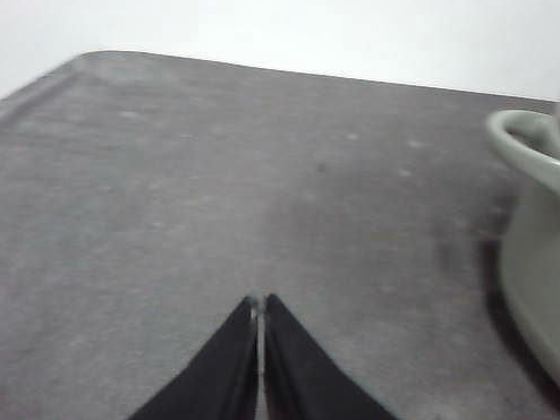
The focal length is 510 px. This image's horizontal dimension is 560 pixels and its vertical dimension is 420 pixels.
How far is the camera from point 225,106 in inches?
23.44

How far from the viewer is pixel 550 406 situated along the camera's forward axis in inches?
10.77

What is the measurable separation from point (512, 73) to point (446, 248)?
0.42m

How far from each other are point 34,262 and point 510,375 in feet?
0.96

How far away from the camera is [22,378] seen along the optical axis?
0.845ft

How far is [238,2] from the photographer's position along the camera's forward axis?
68.5 cm

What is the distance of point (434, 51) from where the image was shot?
2.278 feet

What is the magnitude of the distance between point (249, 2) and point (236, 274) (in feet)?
1.55

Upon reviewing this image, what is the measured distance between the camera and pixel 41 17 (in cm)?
71.7

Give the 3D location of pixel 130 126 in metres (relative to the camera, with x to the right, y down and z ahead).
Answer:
(-0.154, -0.087, 0.524)

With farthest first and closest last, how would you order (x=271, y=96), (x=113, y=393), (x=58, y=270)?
(x=271, y=96), (x=58, y=270), (x=113, y=393)

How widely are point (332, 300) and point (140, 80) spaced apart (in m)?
0.44

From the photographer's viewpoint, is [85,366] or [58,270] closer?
[85,366]

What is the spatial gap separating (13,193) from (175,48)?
0.40m

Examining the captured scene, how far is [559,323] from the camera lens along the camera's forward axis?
25.4cm

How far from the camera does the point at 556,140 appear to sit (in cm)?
25.9

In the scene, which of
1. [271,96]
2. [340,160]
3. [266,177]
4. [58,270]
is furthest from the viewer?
[271,96]

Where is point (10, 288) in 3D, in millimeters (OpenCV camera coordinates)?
(-162, 47, 310)

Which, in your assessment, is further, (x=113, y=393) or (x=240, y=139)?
(x=240, y=139)

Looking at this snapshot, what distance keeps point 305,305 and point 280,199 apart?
0.12 meters

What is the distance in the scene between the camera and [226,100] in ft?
2.02

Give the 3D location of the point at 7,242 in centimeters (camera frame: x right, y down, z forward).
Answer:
(-18.3, 2.2, 34.5)

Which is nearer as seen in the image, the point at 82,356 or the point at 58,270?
the point at 82,356
